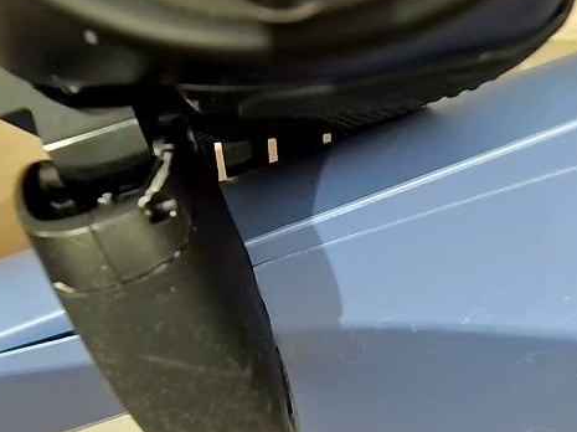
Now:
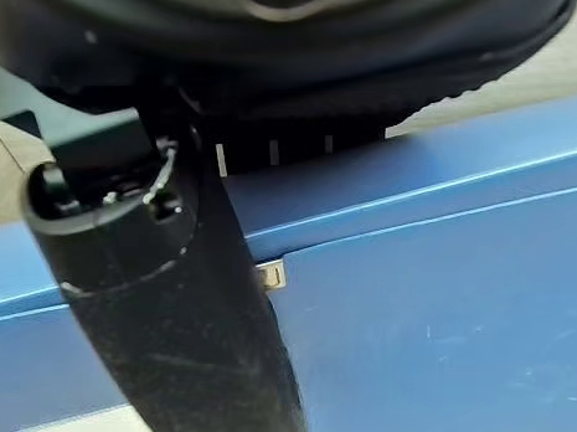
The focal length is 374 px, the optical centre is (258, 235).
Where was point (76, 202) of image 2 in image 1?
on the gripper
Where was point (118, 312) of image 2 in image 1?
on the gripper
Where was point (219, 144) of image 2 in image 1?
on the gripper
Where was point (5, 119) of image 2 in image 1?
on the gripper
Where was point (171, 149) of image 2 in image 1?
on the gripper
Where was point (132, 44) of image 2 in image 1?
on the gripper
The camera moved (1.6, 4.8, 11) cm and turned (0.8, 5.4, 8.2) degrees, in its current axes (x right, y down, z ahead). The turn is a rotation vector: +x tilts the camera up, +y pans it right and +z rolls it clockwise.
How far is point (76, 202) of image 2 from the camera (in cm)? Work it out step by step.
Same point in image 1: it moves with the camera, so can't triangulate
Depth ≈ 5.9 cm
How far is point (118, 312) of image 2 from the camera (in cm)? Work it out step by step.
Same point in image 1: it moves with the camera, so can't triangulate
Depth ≈ 6.4 cm
